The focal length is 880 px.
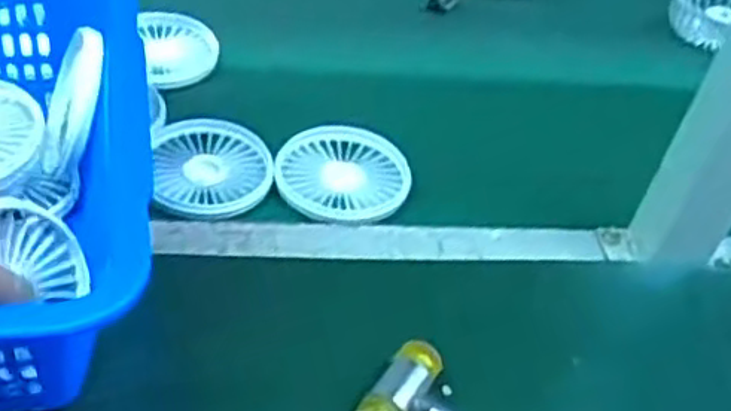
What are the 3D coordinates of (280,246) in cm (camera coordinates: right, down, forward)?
(-5.3, 2.6, 53.2)

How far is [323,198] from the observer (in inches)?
22.48

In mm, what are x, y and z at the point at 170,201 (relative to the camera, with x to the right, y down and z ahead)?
(-125, -2, 553)

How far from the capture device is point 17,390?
0.395 meters

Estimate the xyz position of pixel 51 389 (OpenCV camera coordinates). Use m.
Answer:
(-0.154, 0.089, 0.409)

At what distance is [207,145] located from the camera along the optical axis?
593 millimetres

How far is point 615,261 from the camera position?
55.9cm

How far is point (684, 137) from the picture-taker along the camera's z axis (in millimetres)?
522

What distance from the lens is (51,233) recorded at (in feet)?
1.401

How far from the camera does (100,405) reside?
0.436 metres

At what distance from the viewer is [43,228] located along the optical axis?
0.424m

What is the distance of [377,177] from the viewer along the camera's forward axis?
1.944ft
